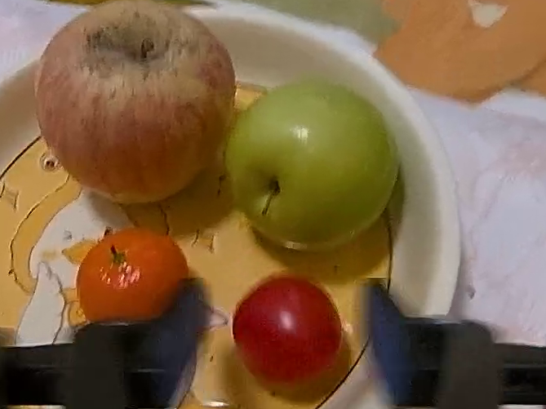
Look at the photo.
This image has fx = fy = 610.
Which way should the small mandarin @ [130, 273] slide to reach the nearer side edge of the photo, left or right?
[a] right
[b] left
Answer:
b
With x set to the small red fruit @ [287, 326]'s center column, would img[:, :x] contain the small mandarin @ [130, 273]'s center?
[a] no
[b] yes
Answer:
b
